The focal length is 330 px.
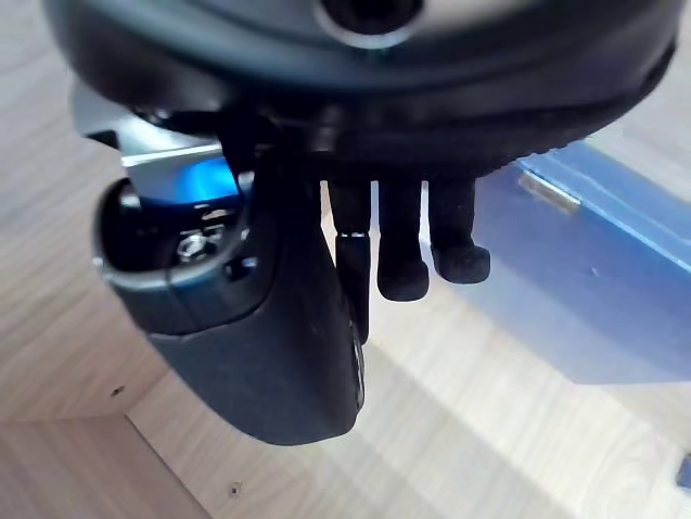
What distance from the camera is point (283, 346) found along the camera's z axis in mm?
68

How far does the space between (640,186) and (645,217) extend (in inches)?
0.76

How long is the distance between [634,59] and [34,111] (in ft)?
0.760

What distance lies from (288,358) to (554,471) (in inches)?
17.33

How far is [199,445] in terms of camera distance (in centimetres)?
37.1

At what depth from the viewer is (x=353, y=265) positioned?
0.415ft

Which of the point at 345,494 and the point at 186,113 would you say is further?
the point at 345,494

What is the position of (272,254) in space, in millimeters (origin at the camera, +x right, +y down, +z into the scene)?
(-13, -1, 58)

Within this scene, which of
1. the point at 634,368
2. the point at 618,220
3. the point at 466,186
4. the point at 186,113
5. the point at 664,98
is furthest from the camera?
the point at 634,368

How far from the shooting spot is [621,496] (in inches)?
13.88

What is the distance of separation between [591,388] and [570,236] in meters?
0.306

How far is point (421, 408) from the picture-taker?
1.270 feet

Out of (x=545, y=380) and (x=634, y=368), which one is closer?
(x=634, y=368)

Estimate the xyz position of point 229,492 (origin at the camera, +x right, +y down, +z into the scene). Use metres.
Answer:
(-0.124, 0.249, 0.354)

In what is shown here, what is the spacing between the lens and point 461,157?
2.63 inches

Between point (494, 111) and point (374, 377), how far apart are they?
1.271ft

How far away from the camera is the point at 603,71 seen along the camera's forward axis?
4.6 centimetres

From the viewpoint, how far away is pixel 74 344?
27.0cm

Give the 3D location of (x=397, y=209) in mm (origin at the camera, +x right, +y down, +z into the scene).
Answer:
(20, -19, 123)

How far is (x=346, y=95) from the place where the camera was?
0.045 m

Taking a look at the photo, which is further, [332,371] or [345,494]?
[345,494]

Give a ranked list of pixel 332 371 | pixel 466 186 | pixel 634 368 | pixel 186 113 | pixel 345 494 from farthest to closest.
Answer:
pixel 345 494, pixel 634 368, pixel 466 186, pixel 332 371, pixel 186 113

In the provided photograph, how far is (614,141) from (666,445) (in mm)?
408
